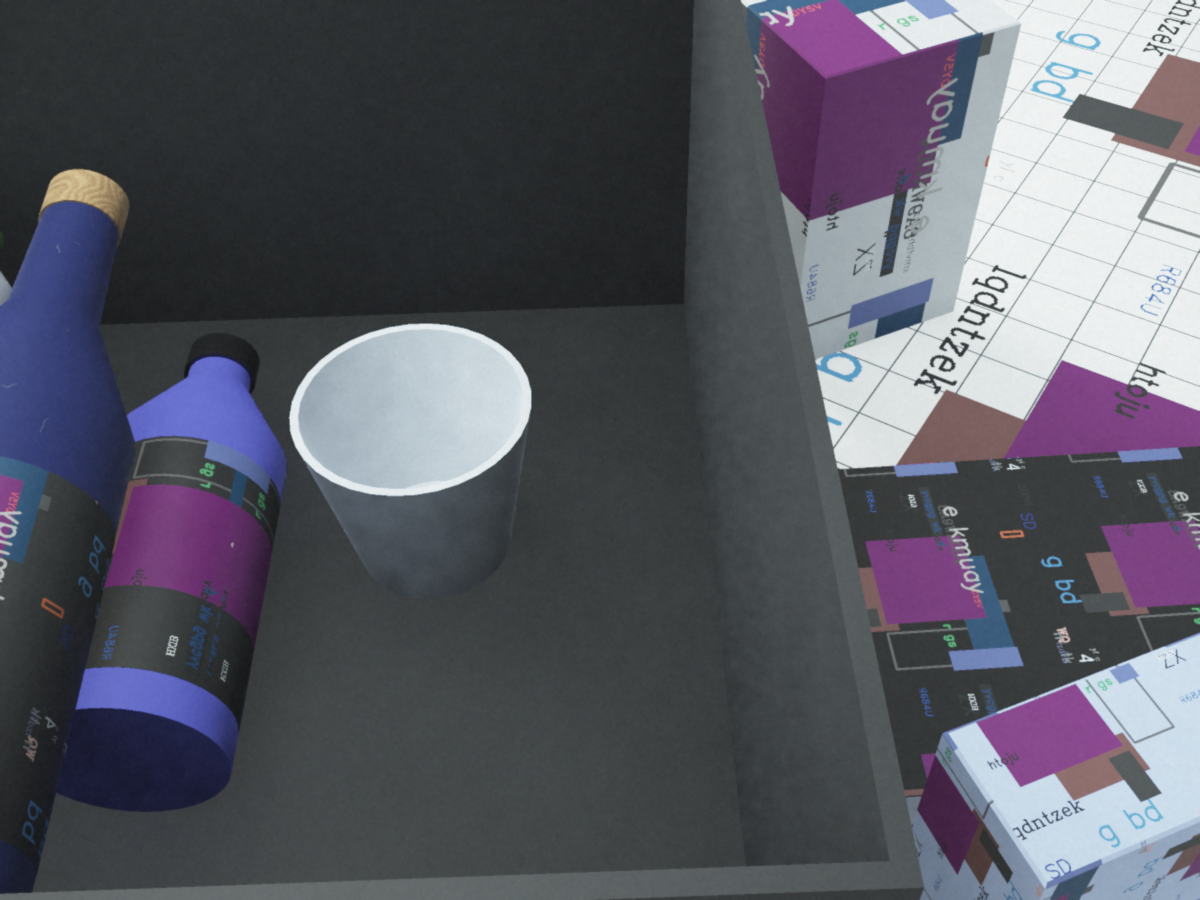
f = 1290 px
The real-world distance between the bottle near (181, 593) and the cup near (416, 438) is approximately 13.0 cm.
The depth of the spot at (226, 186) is 57.8 cm.
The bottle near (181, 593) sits 44.2 cm from the camera.
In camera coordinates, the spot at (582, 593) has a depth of 51.8 cm.
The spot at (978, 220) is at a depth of 68.1 cm.
